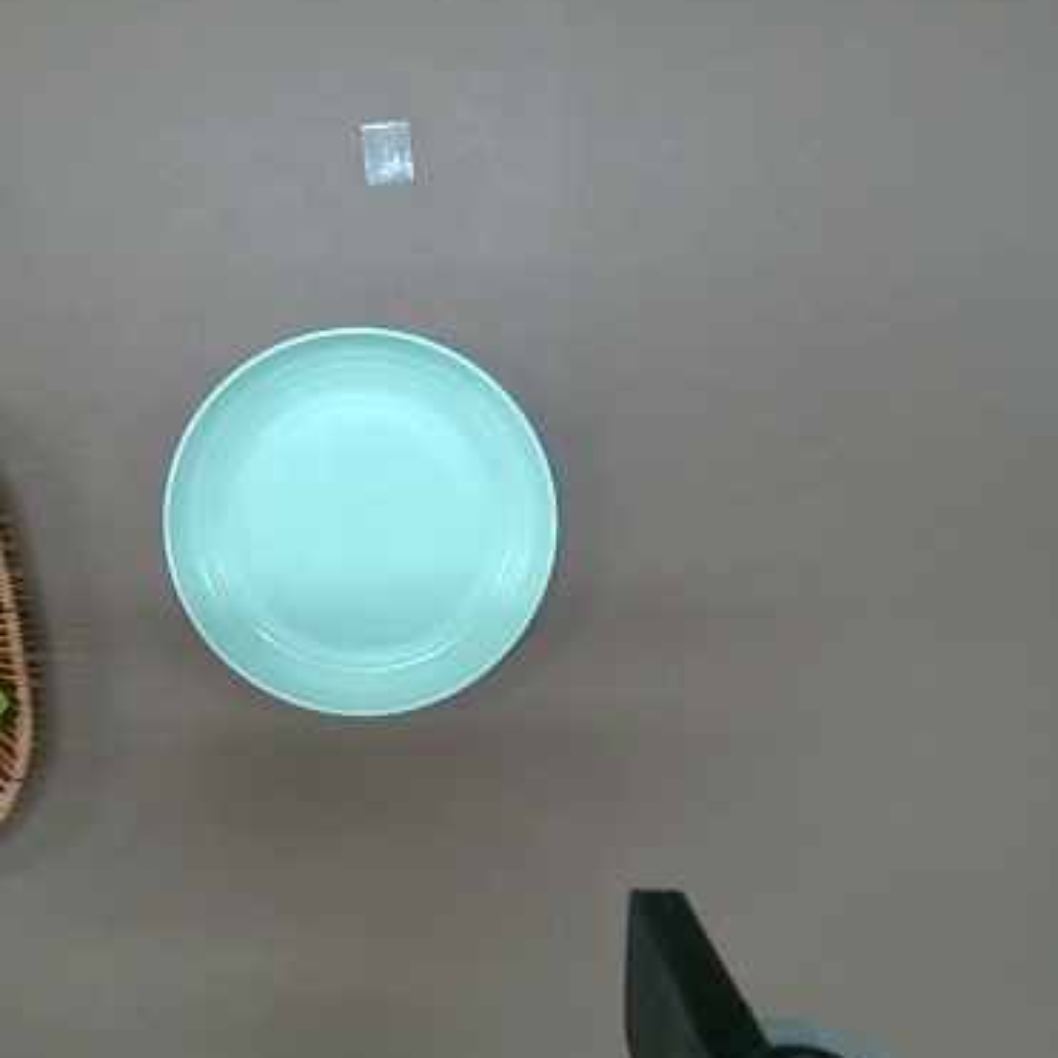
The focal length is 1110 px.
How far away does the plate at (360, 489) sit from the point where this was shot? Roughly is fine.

The camera is 572 mm from the plate at (360, 489).

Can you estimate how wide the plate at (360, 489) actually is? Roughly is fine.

Around 198 mm across.

